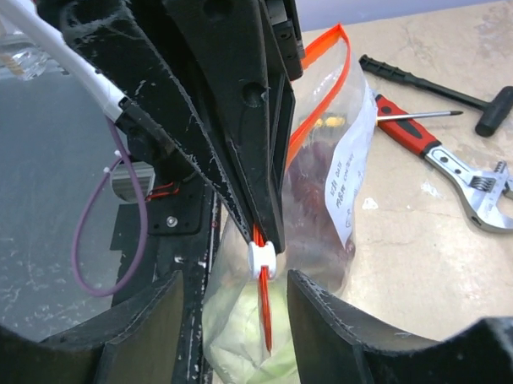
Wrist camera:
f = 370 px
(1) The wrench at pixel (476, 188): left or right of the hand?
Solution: Right.
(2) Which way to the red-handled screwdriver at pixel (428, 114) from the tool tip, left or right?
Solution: Right.
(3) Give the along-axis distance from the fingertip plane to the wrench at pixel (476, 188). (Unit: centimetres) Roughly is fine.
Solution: 21 centimetres.
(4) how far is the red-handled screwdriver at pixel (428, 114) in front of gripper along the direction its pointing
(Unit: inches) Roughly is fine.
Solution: 12 inches.
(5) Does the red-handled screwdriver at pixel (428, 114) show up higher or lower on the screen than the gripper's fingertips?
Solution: Higher.
